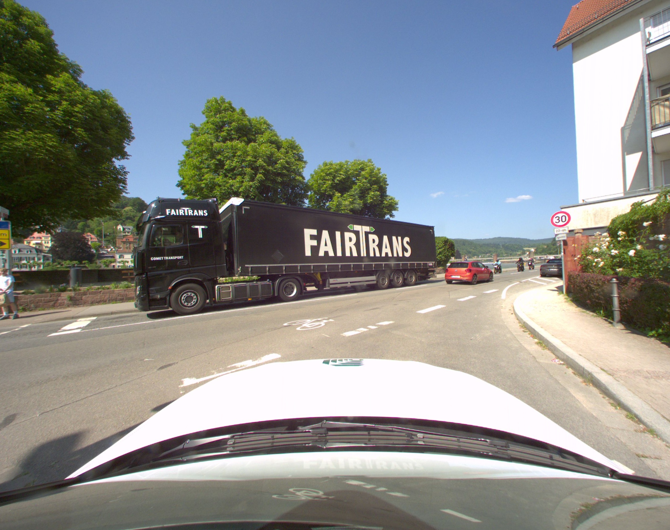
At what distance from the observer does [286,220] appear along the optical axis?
10.6 meters

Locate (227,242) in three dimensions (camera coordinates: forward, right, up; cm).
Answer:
(914, -408, 77)

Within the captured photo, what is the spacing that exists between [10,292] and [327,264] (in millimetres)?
11506

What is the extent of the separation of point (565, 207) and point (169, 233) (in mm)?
15394

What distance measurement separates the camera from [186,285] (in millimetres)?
8253

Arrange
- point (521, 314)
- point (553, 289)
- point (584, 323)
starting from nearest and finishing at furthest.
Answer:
point (584, 323)
point (521, 314)
point (553, 289)

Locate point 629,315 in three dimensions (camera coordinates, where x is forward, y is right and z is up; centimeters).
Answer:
(458, 530, -93)

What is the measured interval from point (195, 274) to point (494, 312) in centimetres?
944

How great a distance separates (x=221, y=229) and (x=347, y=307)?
524 centimetres

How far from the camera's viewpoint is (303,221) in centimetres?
1112

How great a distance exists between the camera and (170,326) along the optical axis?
6434 millimetres

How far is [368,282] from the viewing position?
535 inches

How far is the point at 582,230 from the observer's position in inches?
357

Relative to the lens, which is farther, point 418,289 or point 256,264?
point 418,289

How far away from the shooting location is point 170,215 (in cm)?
817

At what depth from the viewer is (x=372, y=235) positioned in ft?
45.5

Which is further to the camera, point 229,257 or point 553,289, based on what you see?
point 553,289

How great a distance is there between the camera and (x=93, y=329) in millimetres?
6490

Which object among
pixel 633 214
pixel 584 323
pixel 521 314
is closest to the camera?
pixel 584 323

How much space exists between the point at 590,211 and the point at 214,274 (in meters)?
13.6

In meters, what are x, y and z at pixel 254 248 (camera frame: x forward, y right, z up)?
(9.68, -3.29, 0.56)

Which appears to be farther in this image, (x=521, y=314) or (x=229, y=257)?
(x=229, y=257)

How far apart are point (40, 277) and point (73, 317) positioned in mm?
11693
